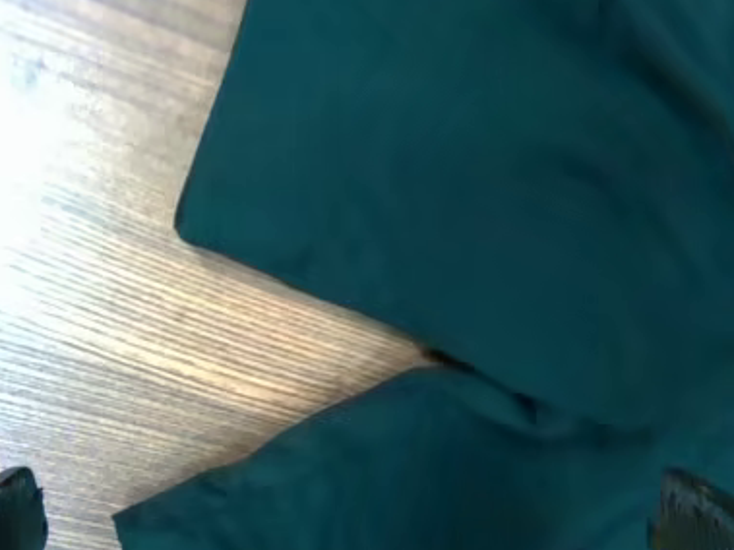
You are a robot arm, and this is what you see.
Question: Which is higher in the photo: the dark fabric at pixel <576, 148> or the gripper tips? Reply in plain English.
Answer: The dark fabric at pixel <576, 148> is higher in the photo.

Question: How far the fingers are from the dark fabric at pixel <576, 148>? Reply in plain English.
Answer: 11.0 inches in a straight line.

